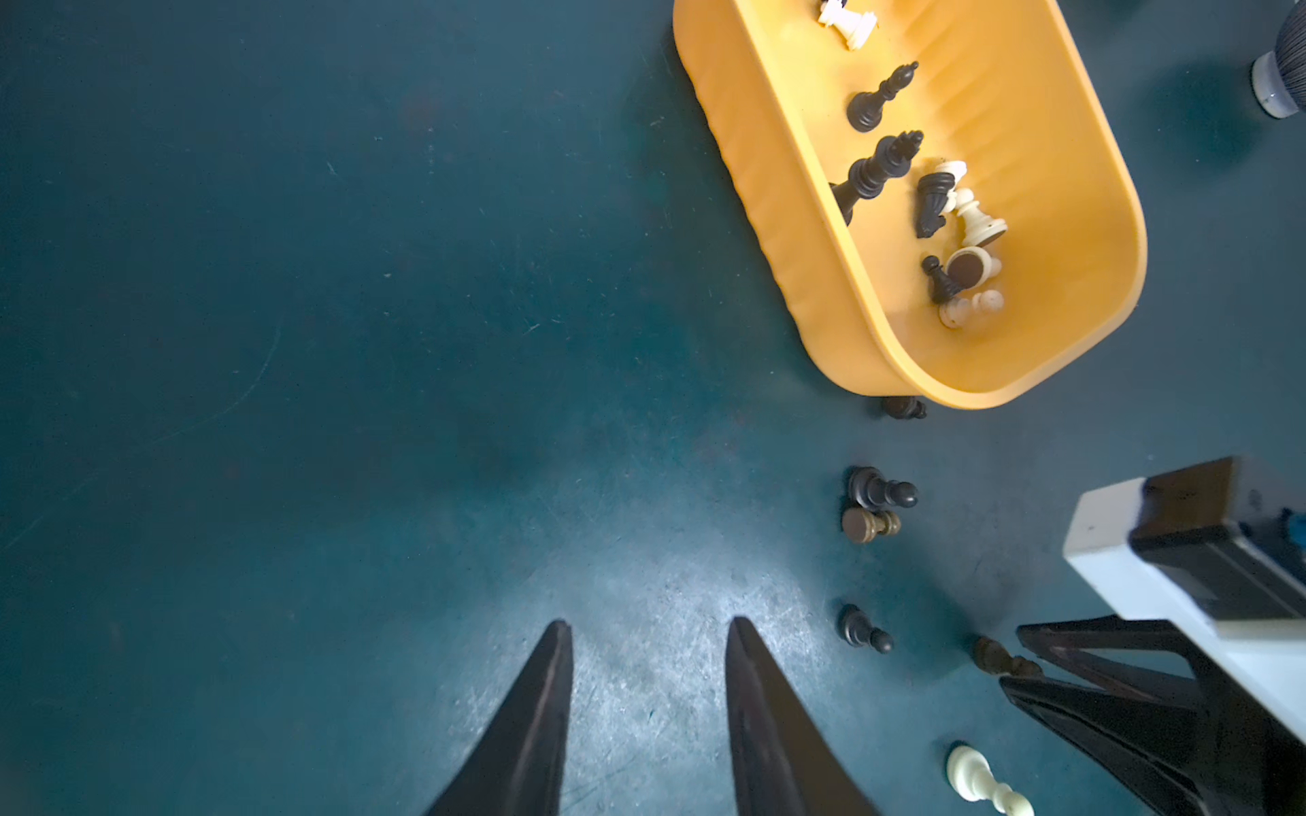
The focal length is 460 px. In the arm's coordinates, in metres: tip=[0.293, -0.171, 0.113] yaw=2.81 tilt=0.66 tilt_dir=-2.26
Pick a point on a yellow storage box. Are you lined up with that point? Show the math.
Yellow storage box: pixel (790, 234)
Where the gripper would land if it went straight down: (584, 560)
Offset right in the picture ~ 0.084 m
Offset up in the picture ~ 0.131 m
Picture right, in the arm's axes = (cos(yaw), sin(yaw)) = (cos(2.81), sin(2.81)) = (-0.946, 0.326)
Picture up, in the arm's axes = (-sin(yaw), cos(yaw)) = (-0.326, -0.946)
Move = offset right * picture right + offset up * picture up = 0.084 * (-0.946, 0.326) + 0.131 * (-0.326, -0.946) = (-0.122, -0.097) m
Target = tip + move = (0.293, -0.171) + (-0.122, -0.097) = (0.171, -0.268) m
Distance to move = sqrt((-0.122)**2 + (-0.097)**2) = 0.156 m
Lined up (within 0.02 m)? 0.156 >= 0.02, so no
